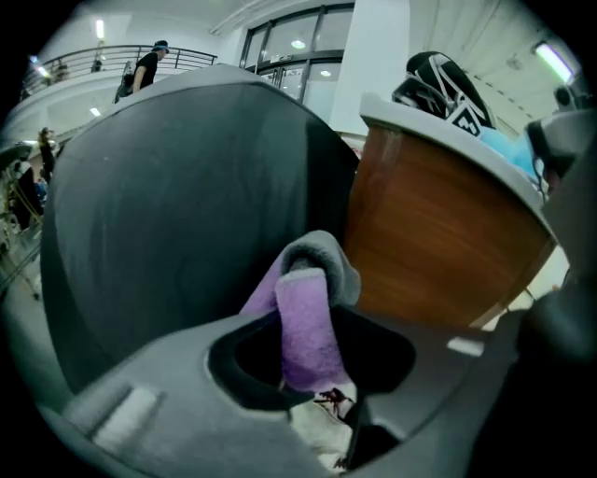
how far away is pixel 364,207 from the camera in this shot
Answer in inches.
7.6 in
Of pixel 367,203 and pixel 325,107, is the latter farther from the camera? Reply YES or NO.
YES
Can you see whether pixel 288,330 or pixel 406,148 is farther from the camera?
pixel 406,148
